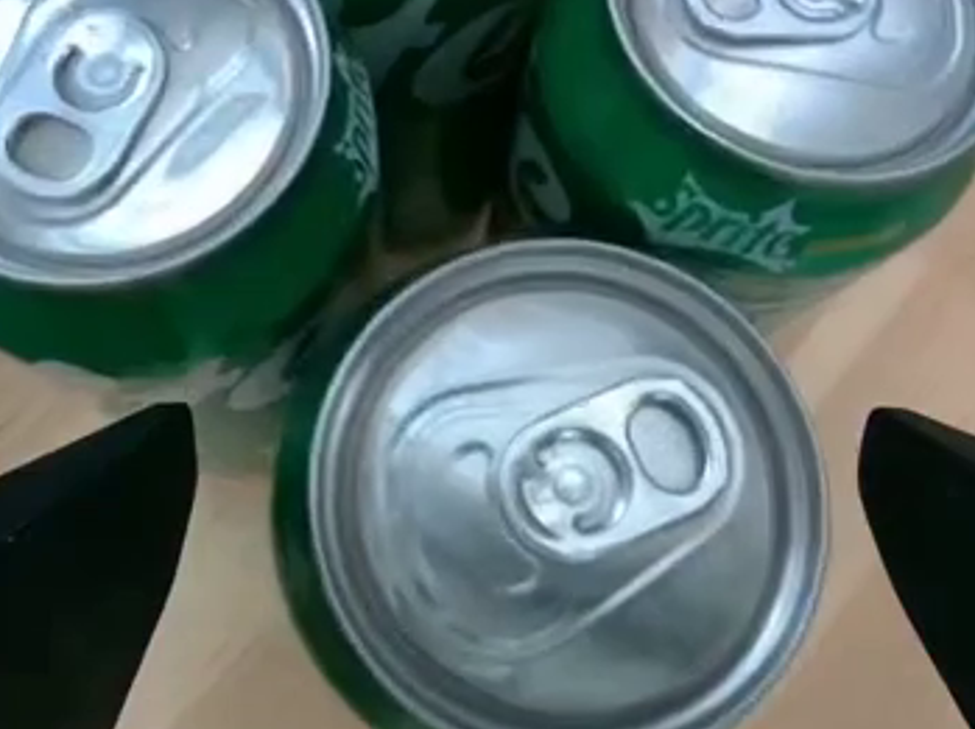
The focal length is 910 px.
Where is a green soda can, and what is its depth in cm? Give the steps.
Position in the image: (551, 476)
Edge pixels: (275, 512), (825, 512)
Size in the image = 825 - 275 = 550 px
Actual size ≈ 5.8 cm
Depth = focal length · actual size / size in the image = 910 · 5.8 / 550 = 9.6 cm
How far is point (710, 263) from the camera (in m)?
0.119
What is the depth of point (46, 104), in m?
0.104
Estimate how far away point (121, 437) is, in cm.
9.5
